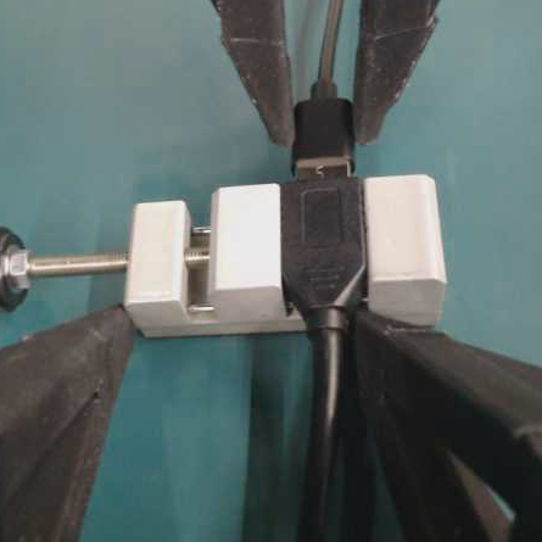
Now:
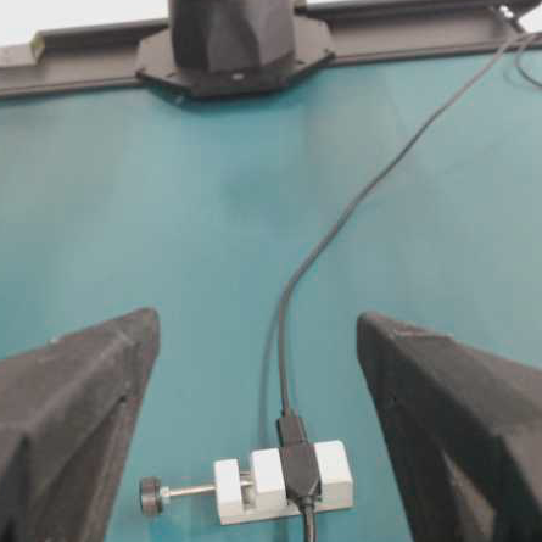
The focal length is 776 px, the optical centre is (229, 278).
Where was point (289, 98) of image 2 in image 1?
out of view
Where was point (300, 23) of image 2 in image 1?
out of view
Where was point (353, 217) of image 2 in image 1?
out of view
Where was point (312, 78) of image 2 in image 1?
out of view
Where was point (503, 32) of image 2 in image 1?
out of view
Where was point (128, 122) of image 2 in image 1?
out of view
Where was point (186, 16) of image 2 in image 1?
out of view
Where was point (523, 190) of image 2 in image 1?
out of view
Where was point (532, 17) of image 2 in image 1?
out of view
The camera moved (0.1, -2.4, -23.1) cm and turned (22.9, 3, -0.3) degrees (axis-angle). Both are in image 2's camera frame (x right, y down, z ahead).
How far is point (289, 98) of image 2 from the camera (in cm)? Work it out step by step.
In image 1: out of view, so can't triangulate
Depth by eye ≈ 69.0 cm
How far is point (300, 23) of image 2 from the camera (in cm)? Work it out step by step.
In image 1: out of view, so can't triangulate
Depth by eye ≈ 77.9 cm
